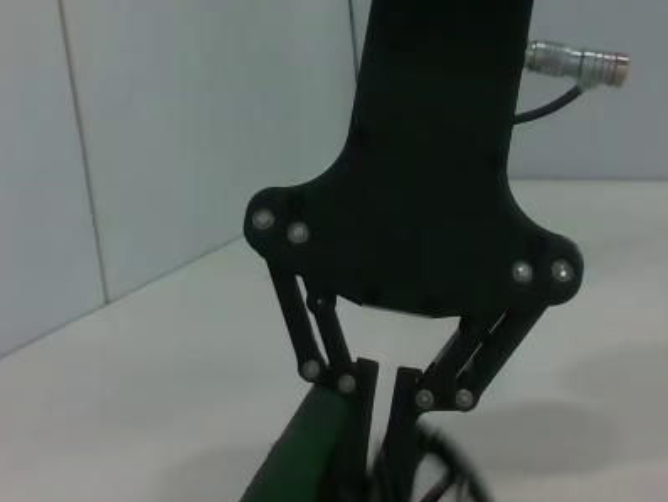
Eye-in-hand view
1. Give me the range from the camera to the point at x=386, y=63.
About 0.269 m.
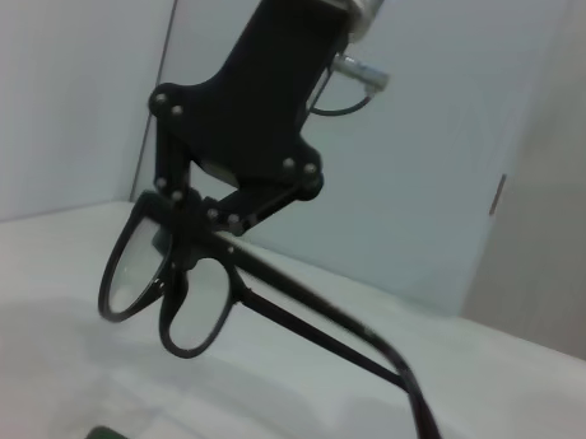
2. Give me the range from the camera to the point at x=393, y=65.
About 0.798 m.
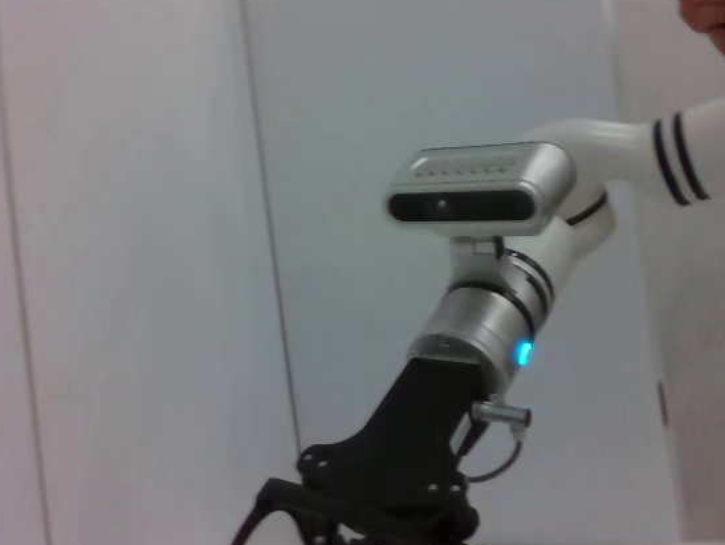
3. Give me the range from the camera to the point at x=8, y=464.
About 0.522 m.
